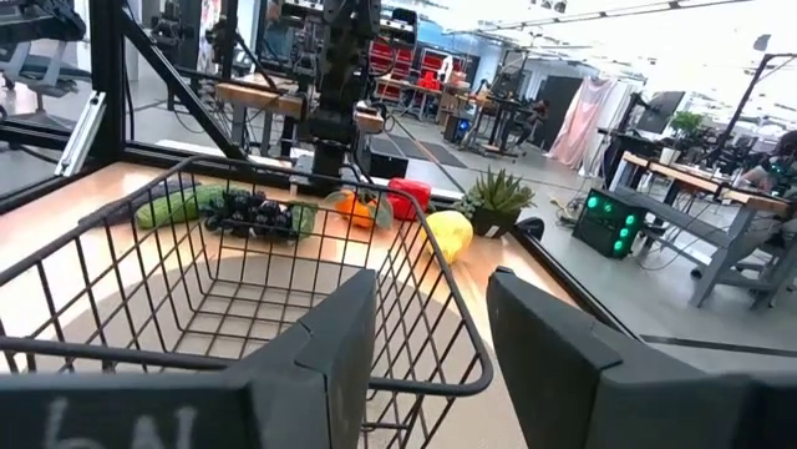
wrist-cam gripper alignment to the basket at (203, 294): Left: 202 mm, down: 151 mm
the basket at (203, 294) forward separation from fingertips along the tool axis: 249 mm
